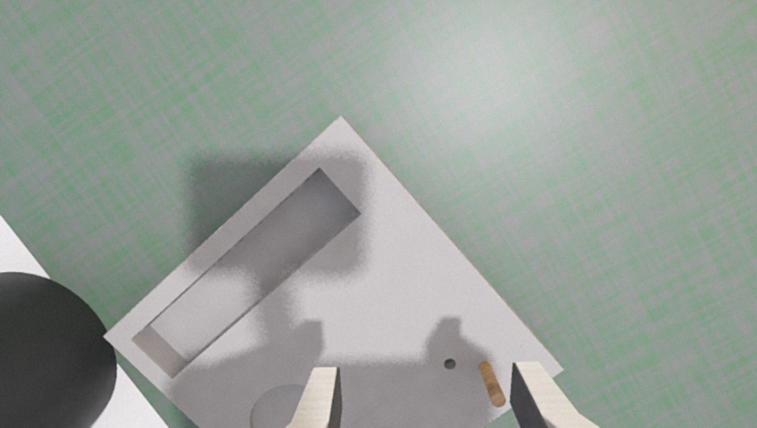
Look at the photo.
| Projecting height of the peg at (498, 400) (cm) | 2 centimeters |
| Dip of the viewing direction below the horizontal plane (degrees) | 79 deg |
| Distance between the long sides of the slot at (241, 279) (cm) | 2 centimeters |
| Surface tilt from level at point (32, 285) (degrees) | 83 deg |
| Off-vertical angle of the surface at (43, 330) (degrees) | 5 deg |
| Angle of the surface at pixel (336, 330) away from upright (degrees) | 90 deg |
